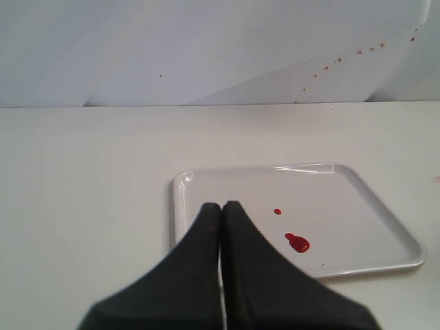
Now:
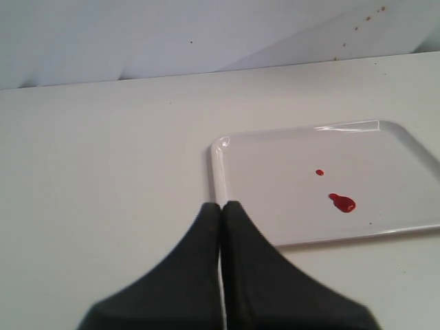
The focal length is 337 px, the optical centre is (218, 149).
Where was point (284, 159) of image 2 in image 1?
[245, 196]
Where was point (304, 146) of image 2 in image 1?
[264, 184]
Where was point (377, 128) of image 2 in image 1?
[332, 171]
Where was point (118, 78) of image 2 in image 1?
[83, 105]
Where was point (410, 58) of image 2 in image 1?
[363, 107]
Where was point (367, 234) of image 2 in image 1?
[319, 275]
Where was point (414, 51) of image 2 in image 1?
[366, 100]
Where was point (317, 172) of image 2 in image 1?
[275, 211]
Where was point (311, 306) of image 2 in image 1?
on the gripper
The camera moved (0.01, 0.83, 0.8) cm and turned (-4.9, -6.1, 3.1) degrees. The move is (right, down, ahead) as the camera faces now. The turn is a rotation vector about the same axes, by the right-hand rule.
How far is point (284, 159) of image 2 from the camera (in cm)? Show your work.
In image 1: (245, 196)
Lens distortion: small
Without the rotation = (245, 196) rotated by (4.9, 6.1, -3.1) degrees = (283, 165)
Shift in y = 165 - 159 = 6 px, too small to triangulate
Depth by eye ≈ 42.1 cm
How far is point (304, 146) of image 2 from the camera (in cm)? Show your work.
In image 1: (264, 184)
Lens distortion: small
Without the rotation = (264, 184) rotated by (4.9, 6.1, -3.1) degrees = (302, 152)
Shift in y = 152 - 146 = 6 px, too small to triangulate
Depth by eye ≈ 43.8 cm
